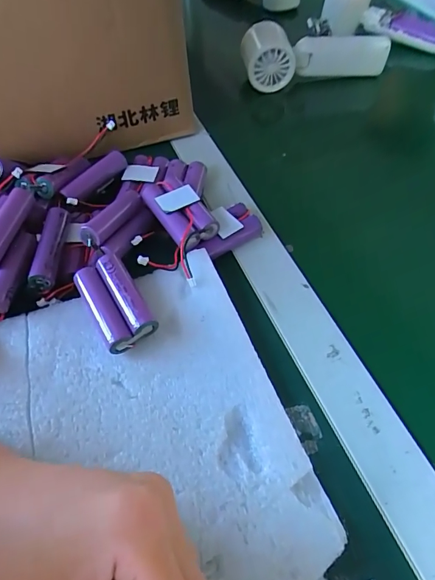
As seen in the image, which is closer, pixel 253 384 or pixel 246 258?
pixel 253 384

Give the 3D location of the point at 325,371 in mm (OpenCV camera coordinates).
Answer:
(72, 55, 274)

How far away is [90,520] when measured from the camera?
148 mm

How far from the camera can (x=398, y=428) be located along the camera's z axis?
0.824 ft

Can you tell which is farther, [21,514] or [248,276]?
[248,276]

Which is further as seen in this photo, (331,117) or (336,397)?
(331,117)

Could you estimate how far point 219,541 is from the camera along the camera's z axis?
21.0 cm

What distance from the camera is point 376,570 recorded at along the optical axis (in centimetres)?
20.8

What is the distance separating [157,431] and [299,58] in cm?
43.9

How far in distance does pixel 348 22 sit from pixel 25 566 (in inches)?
26.07

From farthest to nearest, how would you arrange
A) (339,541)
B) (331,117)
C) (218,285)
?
(331,117) > (218,285) > (339,541)

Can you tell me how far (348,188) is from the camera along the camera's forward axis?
0.668 meters

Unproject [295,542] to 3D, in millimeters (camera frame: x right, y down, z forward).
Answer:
(39, 128, 207)

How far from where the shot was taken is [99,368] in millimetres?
268

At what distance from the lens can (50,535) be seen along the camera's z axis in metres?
0.148

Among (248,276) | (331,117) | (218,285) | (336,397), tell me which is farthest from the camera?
(331,117)

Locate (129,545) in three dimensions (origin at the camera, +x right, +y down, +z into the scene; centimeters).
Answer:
(-3.1, 9.0, 14.4)

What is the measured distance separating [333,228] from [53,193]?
1.605ft

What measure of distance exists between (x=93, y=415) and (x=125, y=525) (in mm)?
113

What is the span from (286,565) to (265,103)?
47.9cm

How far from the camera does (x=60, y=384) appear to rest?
261 mm

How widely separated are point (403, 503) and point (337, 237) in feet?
1.755

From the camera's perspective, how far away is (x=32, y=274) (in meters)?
0.288
